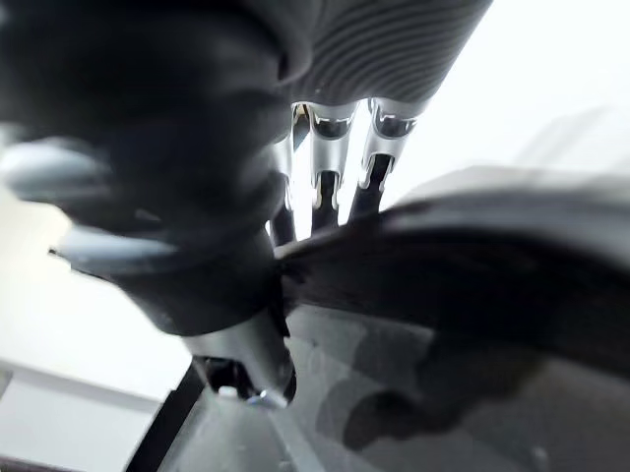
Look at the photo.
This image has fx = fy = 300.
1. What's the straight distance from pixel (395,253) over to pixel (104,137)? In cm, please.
~9.9 centimeters
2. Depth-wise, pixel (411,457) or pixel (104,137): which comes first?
Closer: pixel (104,137)
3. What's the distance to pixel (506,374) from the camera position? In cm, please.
It's about 11.0 centimeters away.
